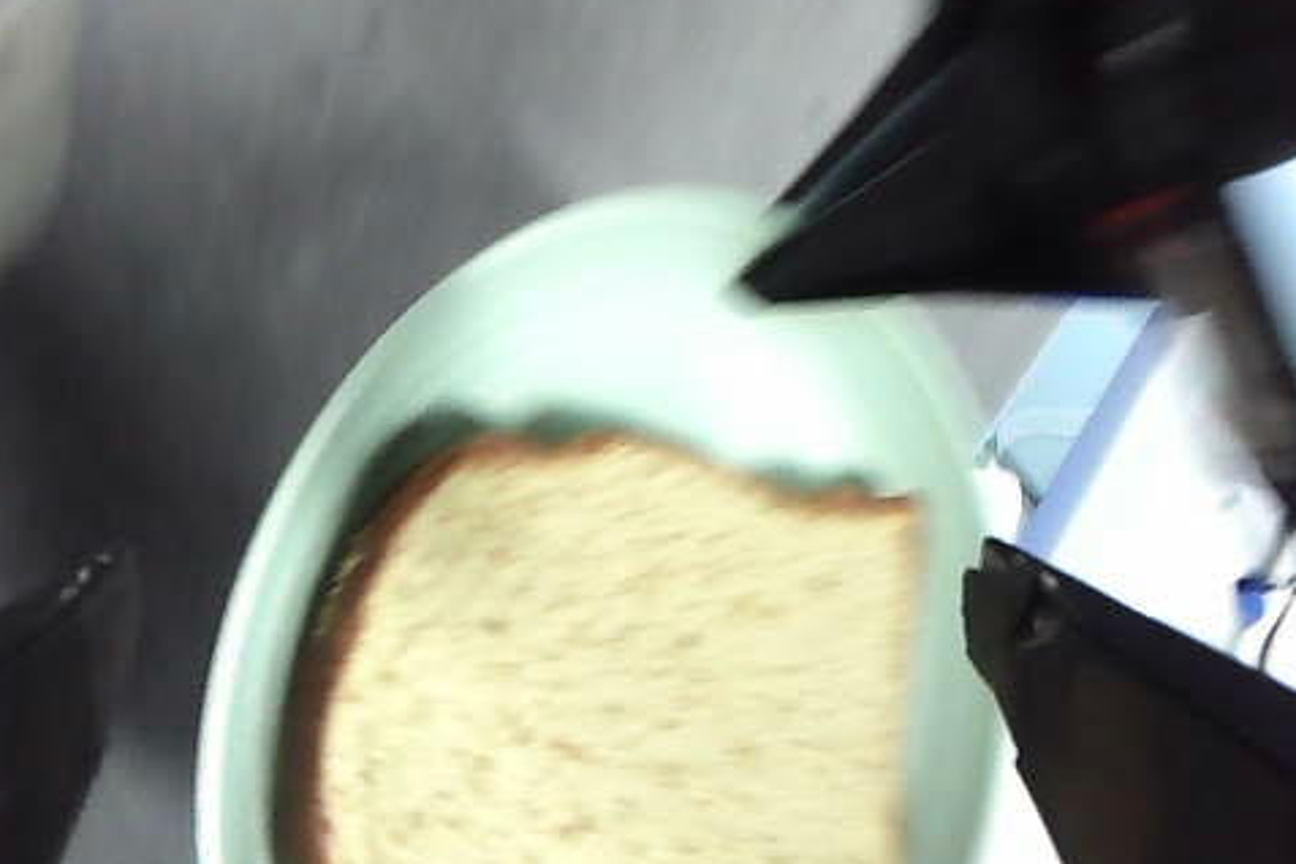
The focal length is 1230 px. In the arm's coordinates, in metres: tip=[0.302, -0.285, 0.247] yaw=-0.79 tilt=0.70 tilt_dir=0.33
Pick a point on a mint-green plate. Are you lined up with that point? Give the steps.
Mint-green plate: at (601, 313)
Going straight down, the gripper lands at: (377, 618)
Offset right in the picture ≈ 0.044 m
Offset up in the picture ≈ 0.061 m
Picture right, in the arm's axes = (cos(yaw), sin(yaw)) = (cos(-0.79), sin(-0.79)) = (0.704, -0.710)
Picture up, in the arm's axes = (-sin(yaw), cos(yaw)) = (0.710, 0.704)
Move = offset right · picture right + offset up · picture up = 0.044 · (0.704, -0.710) + 0.061 · (0.710, 0.704) = (0.074, 0.012) m
Goal = tip + move = (0.302, -0.285) + (0.074, 0.012) = (0.376, -0.273) m
Distance to move = √(0.074² + 0.012²) = 0.075 m
Lined up (within 0.02 m)? 0.075 ≥ 0.02, so no
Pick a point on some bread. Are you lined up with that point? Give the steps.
Bread: at (596, 729)
Going straight down, the gripper lands at: (377, 618)
Offset right in the picture ≈ 0.042 m
Offset up in the picture ≈ -0.019 m
Picture right, in the arm's axes = (cos(yaw), sin(yaw)) = (cos(-0.79), sin(-0.79)) = (0.704, -0.710)
Picture up, in the arm's axes = (-sin(yaw), cos(yaw)) = (0.710, 0.704)
Move = offset right · picture right + offset up · picture up = 0.042 · (0.704, -0.710) + (-0.019) · (0.710, 0.704) = (0.016, -0.043) m
Goal = tip + move = (0.302, -0.285) + (0.016, -0.043) = (0.318, -0.328) m
Distance to move = √(0.016² + (-0.043)²) = 0.046 m
Lined up (within 0.02 m)? 0.046 ≥ 0.02, so no
